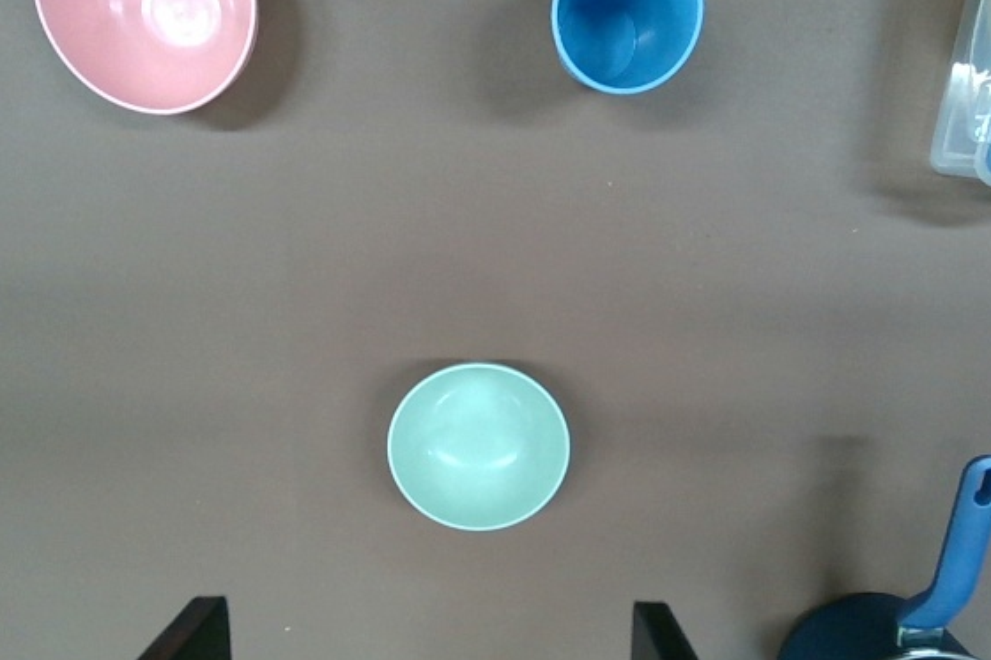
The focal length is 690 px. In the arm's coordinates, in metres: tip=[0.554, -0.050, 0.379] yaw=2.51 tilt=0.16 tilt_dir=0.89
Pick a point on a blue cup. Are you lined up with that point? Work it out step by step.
Blue cup: pixel (629, 2)
Spot straight below the gripper: (466, 307)
Error right in the picture ~ 0.112 m
Error up in the picture ~ 0.211 m
Picture right, in the arm's axes = (cos(yaw), sin(yaw)) = (cos(2.51), sin(2.51)) = (-0.807, 0.590)
Picture up, in the arm's axes = (-sin(yaw), cos(yaw)) = (-0.590, -0.807)
Move = error right * picture right + error up * picture up = 0.112 * (-0.807, 0.590) + 0.211 * (-0.590, -0.807) = (-0.215, -0.104) m
New position = tip + move = (0.554, -0.050) + (-0.215, -0.104) = (0.339, -0.154) m
Length of the move = sqrt((-0.215)**2 + (-0.104)**2) = 0.239 m
Lined up (within 0.02 m)? 0.239 >= 0.02, so no
